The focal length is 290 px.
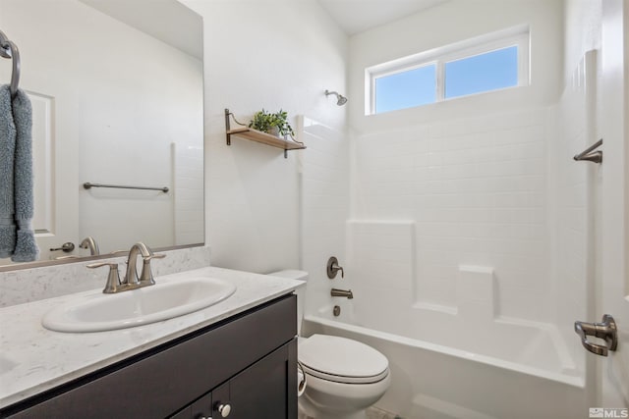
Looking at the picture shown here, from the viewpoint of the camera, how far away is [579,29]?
1506 mm

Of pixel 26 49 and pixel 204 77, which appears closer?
pixel 26 49

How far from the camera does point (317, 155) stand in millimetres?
2240

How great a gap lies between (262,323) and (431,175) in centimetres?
195

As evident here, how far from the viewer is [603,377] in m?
0.65

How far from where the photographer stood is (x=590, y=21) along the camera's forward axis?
1.32 metres

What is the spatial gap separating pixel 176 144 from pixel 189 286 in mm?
627

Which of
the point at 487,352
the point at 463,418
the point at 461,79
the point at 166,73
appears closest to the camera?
the point at 166,73

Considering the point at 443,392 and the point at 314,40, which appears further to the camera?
the point at 314,40

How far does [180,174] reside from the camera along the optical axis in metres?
1.30

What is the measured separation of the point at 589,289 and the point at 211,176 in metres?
1.80

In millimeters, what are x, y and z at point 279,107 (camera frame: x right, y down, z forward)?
(-228, -667, 1881)

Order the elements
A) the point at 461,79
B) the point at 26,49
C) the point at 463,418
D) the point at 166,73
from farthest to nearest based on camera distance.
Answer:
1. the point at 461,79
2. the point at 463,418
3. the point at 166,73
4. the point at 26,49

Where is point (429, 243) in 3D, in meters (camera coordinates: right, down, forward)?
(0.94, 0.28, 2.35)

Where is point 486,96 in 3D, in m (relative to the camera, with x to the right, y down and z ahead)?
(1.32, -0.86, 2.20)

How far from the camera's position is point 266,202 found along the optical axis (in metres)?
1.78

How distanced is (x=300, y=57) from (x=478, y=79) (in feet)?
4.71

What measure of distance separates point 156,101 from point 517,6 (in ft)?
8.14

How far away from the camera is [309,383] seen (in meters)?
1.33

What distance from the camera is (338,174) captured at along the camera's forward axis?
8.32 feet

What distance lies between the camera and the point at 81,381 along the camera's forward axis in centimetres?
52

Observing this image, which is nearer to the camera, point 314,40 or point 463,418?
point 463,418

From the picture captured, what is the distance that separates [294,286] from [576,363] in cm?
151
